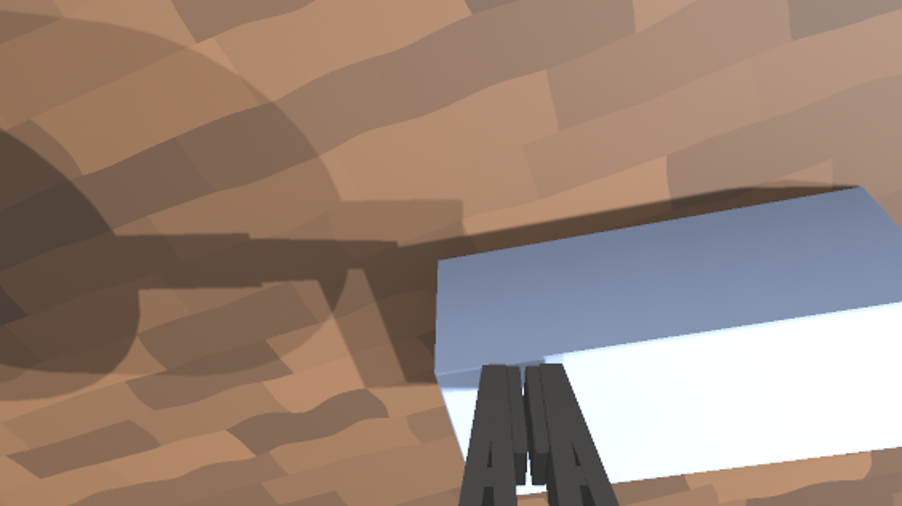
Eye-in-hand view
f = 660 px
**How far am I from the block, measured at the fingertips (cm)? Tell me briefly.**
Looks like 3.4 cm.

**Robot, is the point at x=167, y=103 under 10 cm from your finger tips?**
Yes

**If the end effector travels 1.9 cm straight along where it's pointed, does it stop short of the point at x=680, y=109?**
Yes

**The point at x=680, y=109: left or right of the hand? Tell me briefly.**
Confirmed: right.

